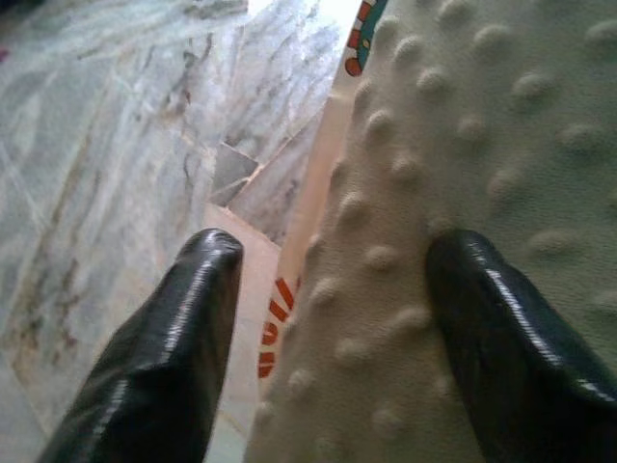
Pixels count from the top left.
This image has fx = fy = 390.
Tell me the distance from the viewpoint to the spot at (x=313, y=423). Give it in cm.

9.2

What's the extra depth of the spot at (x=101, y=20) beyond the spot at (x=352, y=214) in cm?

95.9

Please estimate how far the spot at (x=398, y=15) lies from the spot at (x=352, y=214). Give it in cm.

6.4

